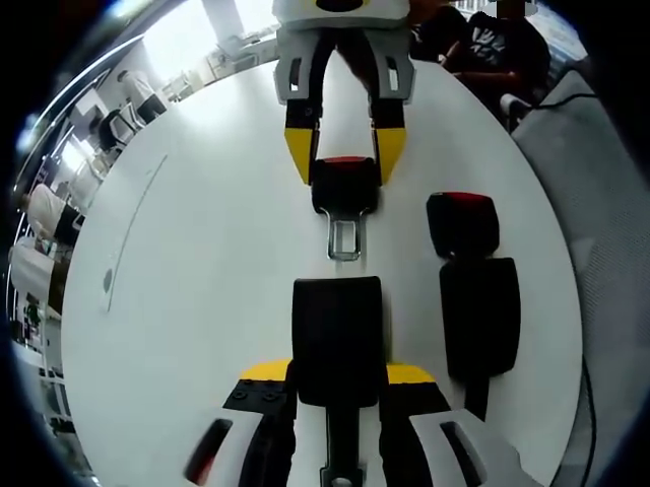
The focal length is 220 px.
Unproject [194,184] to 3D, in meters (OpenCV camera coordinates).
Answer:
(-0.161, -0.085, 0.199)

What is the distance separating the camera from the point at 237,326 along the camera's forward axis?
0.14 metres

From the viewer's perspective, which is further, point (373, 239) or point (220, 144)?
point (220, 144)

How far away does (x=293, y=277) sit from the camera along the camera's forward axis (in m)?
0.14

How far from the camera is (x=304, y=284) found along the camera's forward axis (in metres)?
0.11

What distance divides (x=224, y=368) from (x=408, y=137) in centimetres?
26.1

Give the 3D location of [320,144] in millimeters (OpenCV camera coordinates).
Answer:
(-14, -113, 192)

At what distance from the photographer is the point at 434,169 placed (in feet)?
0.55

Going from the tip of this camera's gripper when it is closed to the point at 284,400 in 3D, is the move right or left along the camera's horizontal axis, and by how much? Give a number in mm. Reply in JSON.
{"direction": "left", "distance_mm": 22}

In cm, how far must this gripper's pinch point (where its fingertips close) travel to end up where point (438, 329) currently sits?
6.4

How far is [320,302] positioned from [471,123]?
28.1cm

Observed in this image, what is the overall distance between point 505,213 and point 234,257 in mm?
233

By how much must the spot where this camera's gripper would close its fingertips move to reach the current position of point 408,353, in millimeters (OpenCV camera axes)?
(42, 0, 2)

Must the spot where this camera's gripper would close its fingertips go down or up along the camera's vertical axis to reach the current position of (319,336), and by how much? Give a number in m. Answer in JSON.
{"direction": "up", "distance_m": 0.021}

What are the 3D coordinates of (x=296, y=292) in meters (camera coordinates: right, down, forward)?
(-0.020, 0.018, 0.108)

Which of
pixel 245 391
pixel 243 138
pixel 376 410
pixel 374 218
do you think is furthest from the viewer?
pixel 243 138

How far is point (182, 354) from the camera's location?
0.425ft

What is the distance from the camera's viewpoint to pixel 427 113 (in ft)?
0.67

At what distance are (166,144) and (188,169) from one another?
17.4 centimetres

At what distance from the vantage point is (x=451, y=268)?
0.11 metres

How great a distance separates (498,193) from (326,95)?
24.7cm

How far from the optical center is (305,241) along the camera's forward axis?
0.15 meters

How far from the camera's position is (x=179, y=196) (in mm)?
196

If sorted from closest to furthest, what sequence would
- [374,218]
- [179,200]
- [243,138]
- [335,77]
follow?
1. [374,218]
2. [179,200]
3. [243,138]
4. [335,77]

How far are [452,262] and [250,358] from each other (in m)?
0.14

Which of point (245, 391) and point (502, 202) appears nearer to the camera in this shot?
point (245, 391)

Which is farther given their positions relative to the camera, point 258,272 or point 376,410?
point 258,272
